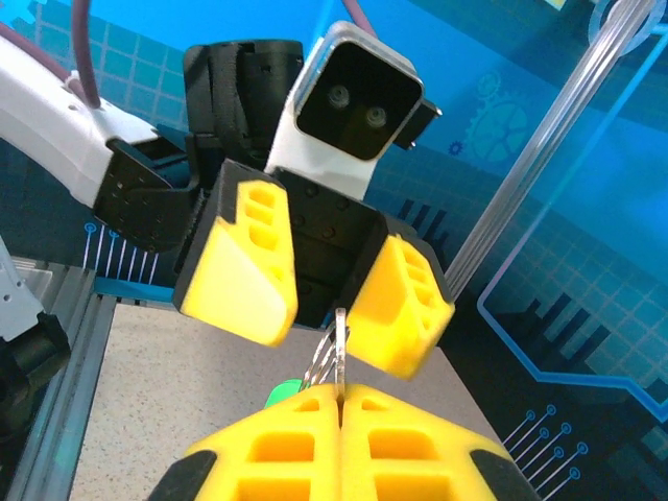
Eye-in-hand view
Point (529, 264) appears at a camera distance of 81.7 centimeters.
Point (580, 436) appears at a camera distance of 66.1 centimeters.
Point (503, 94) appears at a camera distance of 75.1 centimeters.
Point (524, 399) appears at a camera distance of 76.1 centimeters.
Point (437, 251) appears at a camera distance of 92.1 centimeters.
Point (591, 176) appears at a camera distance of 74.1 centimeters.
